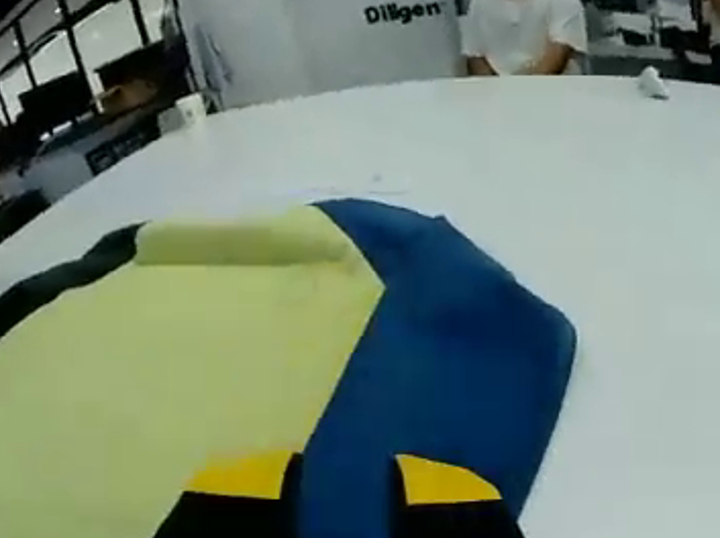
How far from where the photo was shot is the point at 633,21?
5.434ft

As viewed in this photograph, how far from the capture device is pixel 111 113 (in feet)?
7.282

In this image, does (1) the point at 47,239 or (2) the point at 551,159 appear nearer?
(2) the point at 551,159

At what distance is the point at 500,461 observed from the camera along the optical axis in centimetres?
16.9

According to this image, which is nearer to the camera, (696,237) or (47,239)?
(696,237)

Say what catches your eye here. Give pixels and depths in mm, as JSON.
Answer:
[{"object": "blue panel", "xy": [435, 384], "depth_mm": 211}]

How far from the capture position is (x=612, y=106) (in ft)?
1.988

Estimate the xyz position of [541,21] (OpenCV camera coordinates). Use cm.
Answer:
(62.1, -81.9, 118.5)

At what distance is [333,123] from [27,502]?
0.720 m

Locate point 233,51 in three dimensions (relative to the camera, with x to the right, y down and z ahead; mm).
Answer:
(-787, -1389, 2427)

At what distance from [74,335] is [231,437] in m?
0.206

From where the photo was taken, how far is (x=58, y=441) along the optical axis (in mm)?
215

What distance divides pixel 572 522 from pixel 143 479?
0.209m

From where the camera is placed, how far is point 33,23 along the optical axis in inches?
129.06

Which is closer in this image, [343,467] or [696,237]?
[343,467]

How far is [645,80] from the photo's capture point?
64.7 centimetres

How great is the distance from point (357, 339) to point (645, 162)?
40.0cm

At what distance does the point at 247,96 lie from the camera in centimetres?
259.3
